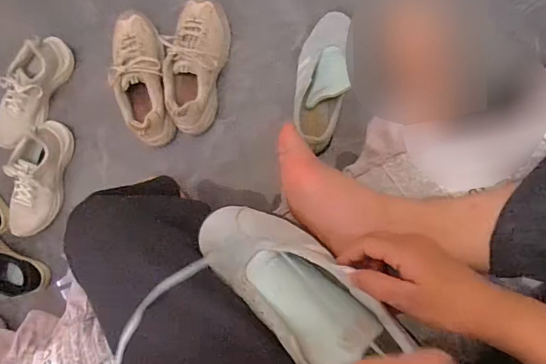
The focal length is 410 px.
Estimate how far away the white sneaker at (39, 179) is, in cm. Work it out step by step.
Edge pixels: (46, 120), (22, 237)
Actual size parallel to the image plane ≈ 25.0 cm
Apparent size = sqrt((46 - 22)^2 + (237 - 120)^2) = 119 px
Depth = focal length * actual size / apparent size = 410 * 25.0 / 119 = 86.1 cm
